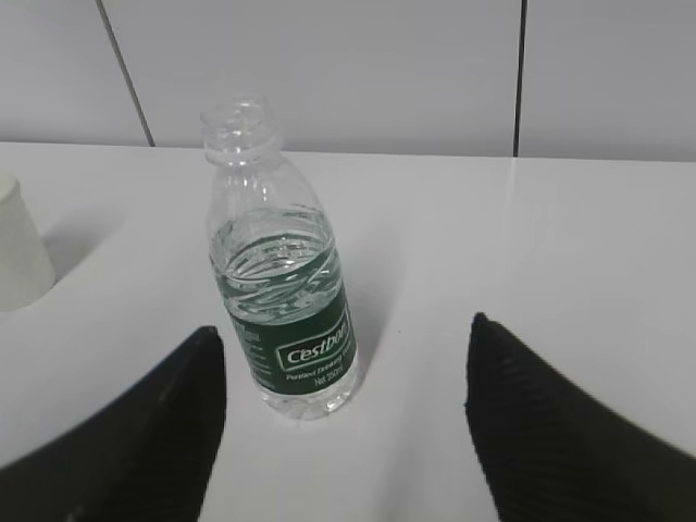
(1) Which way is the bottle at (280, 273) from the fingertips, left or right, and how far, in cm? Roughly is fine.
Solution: Roughly 3 centimeters to the left.
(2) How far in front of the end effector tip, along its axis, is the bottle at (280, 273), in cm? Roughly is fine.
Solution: About 11 centimeters, forward only.
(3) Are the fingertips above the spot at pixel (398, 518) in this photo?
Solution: Yes.
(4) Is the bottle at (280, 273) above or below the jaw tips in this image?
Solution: In the image, the bottle at (280, 273) is above the jaw tips.
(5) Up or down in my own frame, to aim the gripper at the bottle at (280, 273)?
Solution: Move the gripper down.
